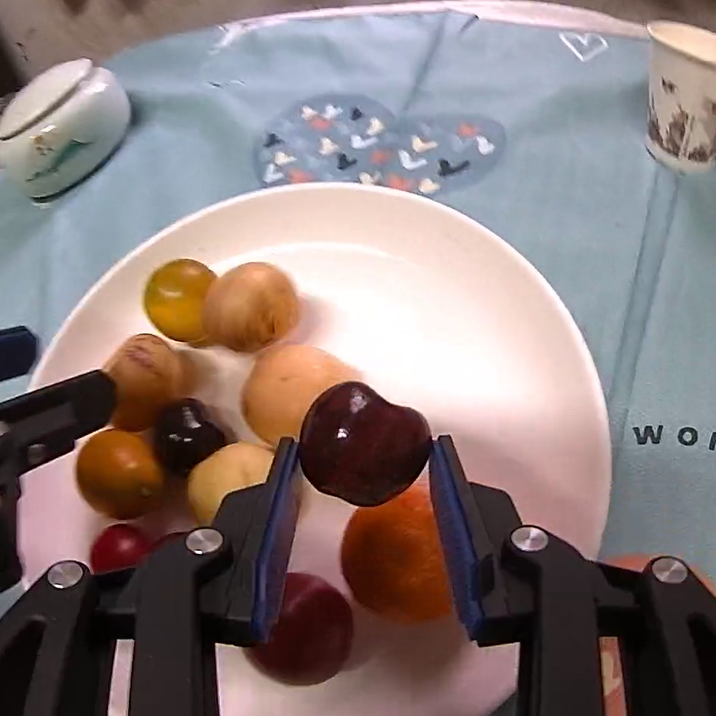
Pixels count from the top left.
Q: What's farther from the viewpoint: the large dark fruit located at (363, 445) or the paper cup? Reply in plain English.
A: The farther one is the paper cup.
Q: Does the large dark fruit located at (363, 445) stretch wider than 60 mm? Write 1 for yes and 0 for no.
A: 0
